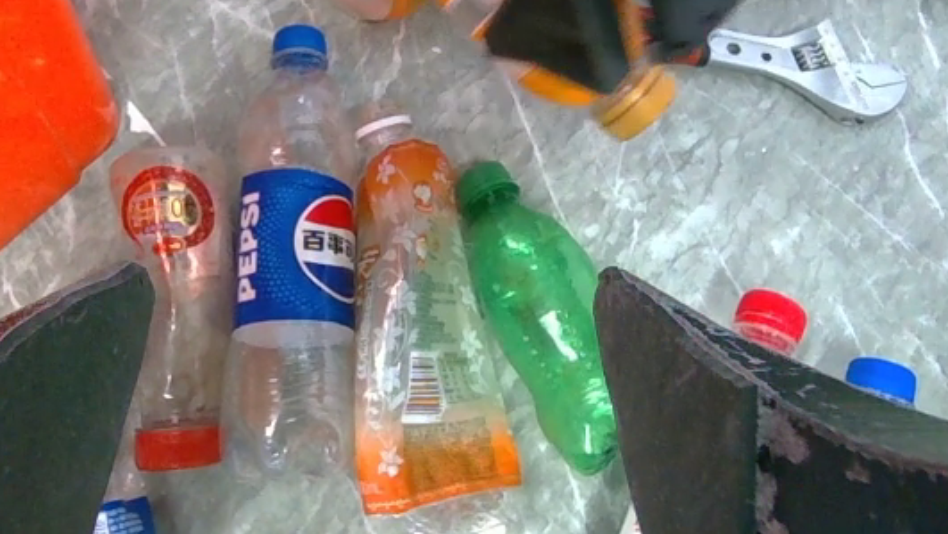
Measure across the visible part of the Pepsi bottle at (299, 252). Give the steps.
True span ≈ 5.6 cm
Endpoints: (235, 250), (353, 254)
Apparent span = √((353 − 235)² + (254 − 250)²) = 118 px
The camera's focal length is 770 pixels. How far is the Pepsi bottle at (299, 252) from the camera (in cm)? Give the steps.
Distance = focal length × true span / apparent span = 770 × 5.6 / 118 = 36.5 cm
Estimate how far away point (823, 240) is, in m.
0.437
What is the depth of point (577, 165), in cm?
44.5
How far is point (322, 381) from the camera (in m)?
0.346
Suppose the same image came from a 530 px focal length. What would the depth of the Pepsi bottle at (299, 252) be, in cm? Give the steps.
Distance = focal length × true span / apparent span = 530 × 5.6 / 118 = 25.2 cm
